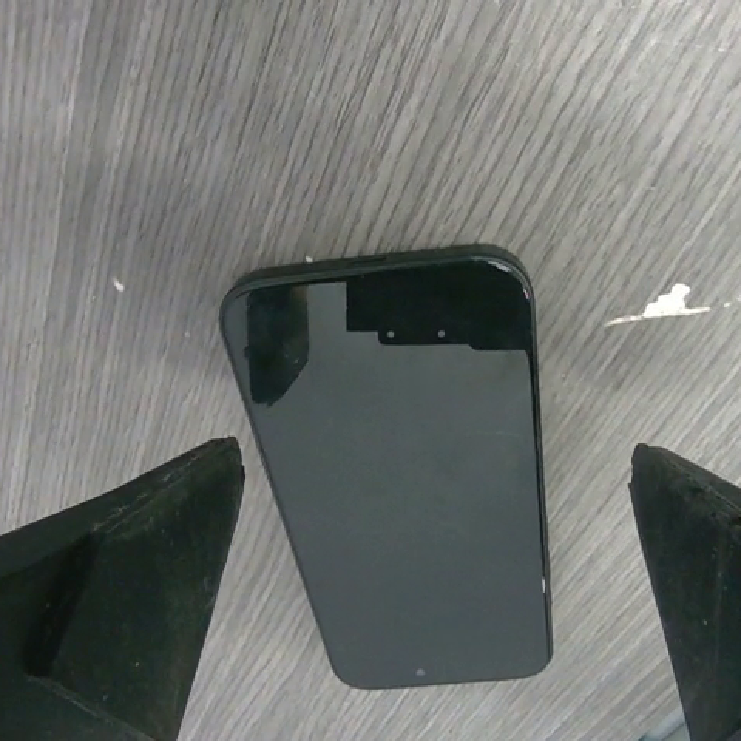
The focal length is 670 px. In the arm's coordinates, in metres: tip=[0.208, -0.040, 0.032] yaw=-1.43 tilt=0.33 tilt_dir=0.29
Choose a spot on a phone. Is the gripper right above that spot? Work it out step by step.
Phone: at (380, 343)
Spot straight below the gripper: (436, 406)
Offset right in the picture ≈ -0.012 m
Offset up in the picture ≈ 0.019 m
Picture right, in the arm's axes = (cos(yaw), sin(yaw)) = (cos(-1.43), sin(-1.43)) = (0.140, -0.990)
Picture up, in the arm's axes = (-sin(yaw), cos(yaw)) = (0.990, 0.140)
Move = offset right · picture right + offset up · picture up = -0.012 · (0.140, -0.990) + 0.019 · (0.990, 0.140) = (0.017, 0.015) m
Target = tip + move = (0.208, -0.040) + (0.017, 0.015) = (0.225, -0.025) m
Distance to move = √(0.017² + 0.015²) = 0.023 m
Lined up (within 0.02 m)? 0.023 ≥ 0.02, so no
